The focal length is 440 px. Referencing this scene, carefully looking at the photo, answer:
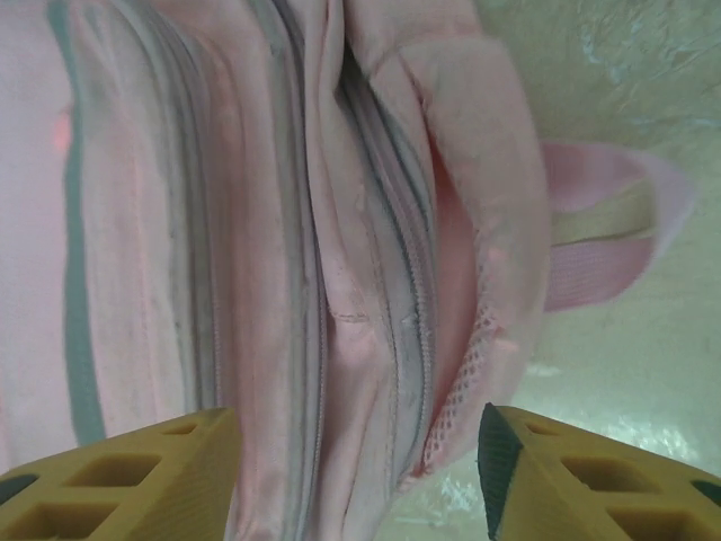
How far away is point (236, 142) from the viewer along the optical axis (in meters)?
0.14

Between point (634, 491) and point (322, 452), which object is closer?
point (634, 491)

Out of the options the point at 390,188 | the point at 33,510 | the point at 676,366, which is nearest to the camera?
the point at 33,510

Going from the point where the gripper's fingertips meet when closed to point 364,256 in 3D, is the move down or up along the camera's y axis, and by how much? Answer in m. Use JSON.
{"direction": "up", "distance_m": 0.037}

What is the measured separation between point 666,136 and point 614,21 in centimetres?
4.0

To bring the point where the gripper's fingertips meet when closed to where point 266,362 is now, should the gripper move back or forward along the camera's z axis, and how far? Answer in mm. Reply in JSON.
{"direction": "forward", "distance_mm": 55}

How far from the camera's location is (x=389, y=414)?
14.4 cm

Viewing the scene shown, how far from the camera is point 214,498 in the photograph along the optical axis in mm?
80

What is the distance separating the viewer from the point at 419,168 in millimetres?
132

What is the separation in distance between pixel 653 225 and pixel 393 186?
0.09m

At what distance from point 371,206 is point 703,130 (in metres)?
0.11

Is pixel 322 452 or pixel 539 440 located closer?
pixel 539 440

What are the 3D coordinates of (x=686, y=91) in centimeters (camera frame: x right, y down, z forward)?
(10.3, -5.5, 13.7)

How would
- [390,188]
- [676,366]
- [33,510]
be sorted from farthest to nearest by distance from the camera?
[676,366], [390,188], [33,510]

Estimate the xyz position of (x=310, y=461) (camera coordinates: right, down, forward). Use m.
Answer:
(-0.017, 0.068, 0.155)

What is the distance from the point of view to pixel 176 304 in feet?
0.46

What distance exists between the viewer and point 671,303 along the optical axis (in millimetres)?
152

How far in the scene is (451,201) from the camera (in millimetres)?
144

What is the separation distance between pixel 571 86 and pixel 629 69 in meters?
0.02

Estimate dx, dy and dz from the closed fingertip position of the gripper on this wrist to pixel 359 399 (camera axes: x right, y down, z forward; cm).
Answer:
(0.0, 0.9, 5.2)

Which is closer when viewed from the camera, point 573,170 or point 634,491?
point 634,491

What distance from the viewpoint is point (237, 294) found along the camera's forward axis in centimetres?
14.8

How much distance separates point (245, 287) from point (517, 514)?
10.5cm

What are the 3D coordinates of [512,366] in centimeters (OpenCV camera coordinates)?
(5.1, 3.3, 14.6)

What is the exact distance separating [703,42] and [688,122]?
2.3 cm

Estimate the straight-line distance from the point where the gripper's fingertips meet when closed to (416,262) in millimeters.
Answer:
58

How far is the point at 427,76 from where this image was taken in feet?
0.43
